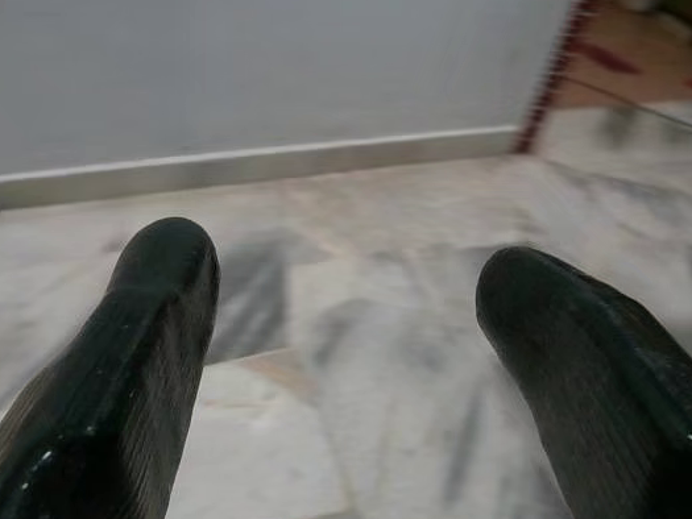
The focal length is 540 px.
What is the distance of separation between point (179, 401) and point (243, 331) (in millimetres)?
902

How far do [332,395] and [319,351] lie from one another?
8.6 cm

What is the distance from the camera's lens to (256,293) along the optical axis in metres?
1.019

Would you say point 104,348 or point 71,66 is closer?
point 104,348

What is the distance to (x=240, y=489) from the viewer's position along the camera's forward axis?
2.633ft

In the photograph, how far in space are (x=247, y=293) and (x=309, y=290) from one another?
0.394 feet

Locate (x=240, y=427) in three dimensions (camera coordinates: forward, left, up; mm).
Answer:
(854, 170, -270)

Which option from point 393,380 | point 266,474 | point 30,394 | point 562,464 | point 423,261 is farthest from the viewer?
point 423,261

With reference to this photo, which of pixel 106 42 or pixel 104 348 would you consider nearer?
pixel 104 348

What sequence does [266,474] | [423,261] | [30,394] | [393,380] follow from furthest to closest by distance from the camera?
[423,261] > [393,380] > [266,474] > [30,394]

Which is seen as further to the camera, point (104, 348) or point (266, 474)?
point (266, 474)

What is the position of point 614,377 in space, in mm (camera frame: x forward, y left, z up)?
(68, -33, -15)

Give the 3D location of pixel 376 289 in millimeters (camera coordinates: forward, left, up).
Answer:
(1064, -58, -59)

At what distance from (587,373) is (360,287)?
0.989m

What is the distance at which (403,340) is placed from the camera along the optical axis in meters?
0.990

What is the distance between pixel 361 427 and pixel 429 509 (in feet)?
0.511

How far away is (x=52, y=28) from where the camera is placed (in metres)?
0.867

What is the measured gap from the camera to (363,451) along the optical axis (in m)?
0.858

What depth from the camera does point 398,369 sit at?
95.0 centimetres

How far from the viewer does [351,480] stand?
83.1 centimetres

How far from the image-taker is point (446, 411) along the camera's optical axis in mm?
914

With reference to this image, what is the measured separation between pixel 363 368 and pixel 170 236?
875 mm

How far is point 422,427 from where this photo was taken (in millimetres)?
893
